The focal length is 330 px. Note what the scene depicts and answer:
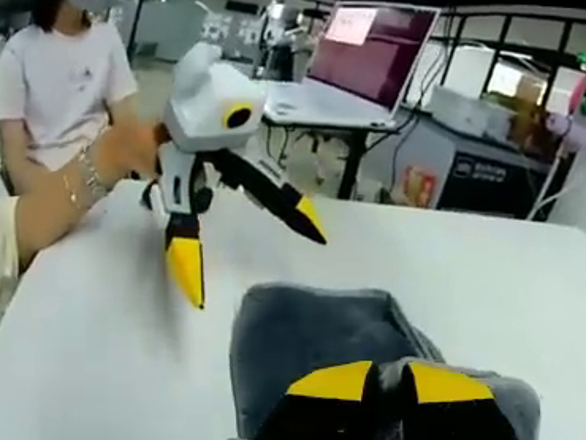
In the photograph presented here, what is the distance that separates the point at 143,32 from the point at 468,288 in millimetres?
6357

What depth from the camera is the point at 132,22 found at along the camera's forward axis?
472.0 centimetres

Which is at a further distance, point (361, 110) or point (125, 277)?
point (361, 110)

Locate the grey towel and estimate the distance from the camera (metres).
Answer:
(317, 333), 0.263 metres

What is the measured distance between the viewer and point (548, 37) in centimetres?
261.5

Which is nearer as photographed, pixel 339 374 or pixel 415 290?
pixel 339 374

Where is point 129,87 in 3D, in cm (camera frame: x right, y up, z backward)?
(-53.7, 39.1, -90.2)

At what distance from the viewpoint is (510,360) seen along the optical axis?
10.73 inches

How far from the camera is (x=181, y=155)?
26.6cm

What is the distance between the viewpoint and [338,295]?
30.5 centimetres

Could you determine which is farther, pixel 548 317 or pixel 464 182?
pixel 464 182

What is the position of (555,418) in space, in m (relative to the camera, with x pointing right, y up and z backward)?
(0.226, -0.194, -0.199)

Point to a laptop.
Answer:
(363, 54)

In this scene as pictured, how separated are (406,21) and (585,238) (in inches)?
29.78

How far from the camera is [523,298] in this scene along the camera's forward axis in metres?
0.38

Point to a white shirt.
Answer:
(54, 78)

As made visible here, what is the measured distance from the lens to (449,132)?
193.6cm

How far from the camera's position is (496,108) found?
194.7cm

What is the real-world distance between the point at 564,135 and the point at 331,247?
76.83 inches

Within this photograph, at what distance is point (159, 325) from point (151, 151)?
151 millimetres
